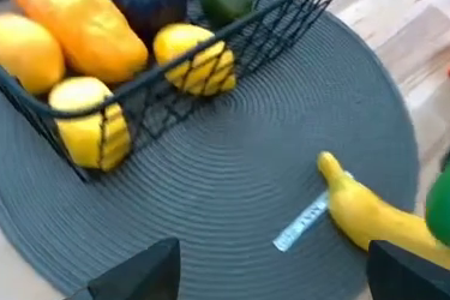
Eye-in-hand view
The distance from the fingertips to the orange mango at (88,25) is 26.0 cm.
